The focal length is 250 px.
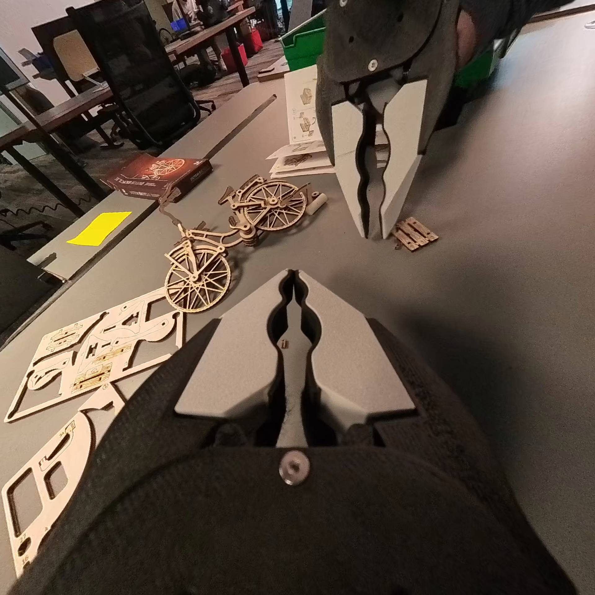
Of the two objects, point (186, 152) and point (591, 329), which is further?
point (186, 152)

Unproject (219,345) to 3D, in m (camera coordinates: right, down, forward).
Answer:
(-0.026, 0.016, 0.084)

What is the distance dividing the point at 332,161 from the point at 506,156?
18.3 centimetres

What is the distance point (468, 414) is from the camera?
2.52 inches

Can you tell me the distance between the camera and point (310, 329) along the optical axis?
0.351 feet

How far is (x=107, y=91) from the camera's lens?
5.307 feet

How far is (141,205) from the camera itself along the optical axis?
16.08 inches

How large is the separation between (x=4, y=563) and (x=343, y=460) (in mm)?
246

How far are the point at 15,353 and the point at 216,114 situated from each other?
61.4 centimetres

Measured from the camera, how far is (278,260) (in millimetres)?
244

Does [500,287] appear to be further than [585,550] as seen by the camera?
Yes

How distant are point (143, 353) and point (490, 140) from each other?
406mm

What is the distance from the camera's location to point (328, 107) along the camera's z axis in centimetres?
18.9

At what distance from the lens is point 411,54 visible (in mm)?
150

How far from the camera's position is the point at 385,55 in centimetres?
15.7

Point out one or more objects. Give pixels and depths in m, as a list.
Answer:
- white cylinder [317, 204]: 0.269 m
- grey table [482, 289]: 0.172 m
- green bin [302, 45]: 0.368 m
- dark box [157, 175]: 0.410 m
- yellow note [99, 223]: 0.408 m
- wooden bicycle model [235, 231]: 0.257 m

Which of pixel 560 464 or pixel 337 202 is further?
pixel 337 202

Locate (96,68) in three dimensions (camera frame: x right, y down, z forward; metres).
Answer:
(-1.495, -1.698, 1.854)
